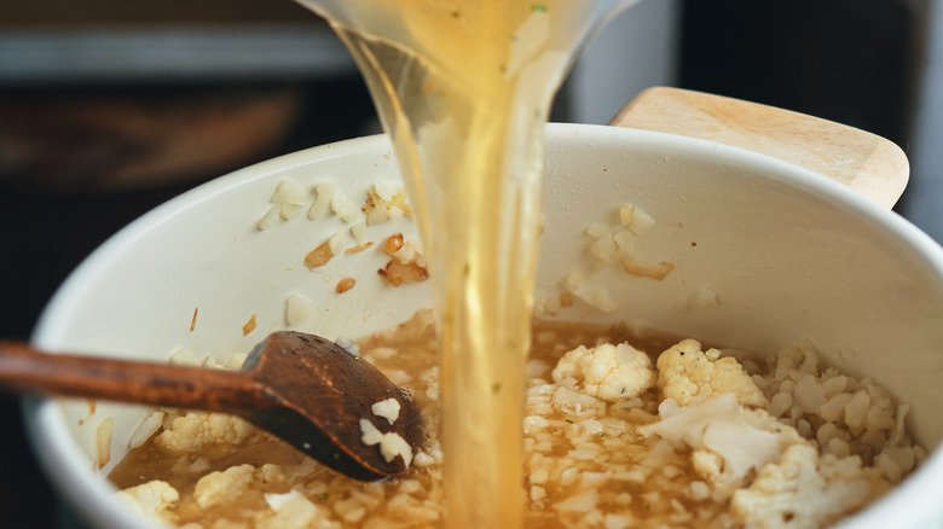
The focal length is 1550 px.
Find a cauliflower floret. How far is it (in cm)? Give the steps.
Position in the image: (724, 437)
Opposite edges: (640, 428), (805, 443)
Span in the image = sqrt((805 - 640)^2 + (443 - 428)^2) = 166 px
Physical span: about 4.2 cm
Depth = focal length * physical span / span in the image = 1550 * 4.2 / 166 = 39.2 cm
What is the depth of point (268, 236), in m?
0.42
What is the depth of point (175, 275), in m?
0.40
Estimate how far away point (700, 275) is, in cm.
44.5
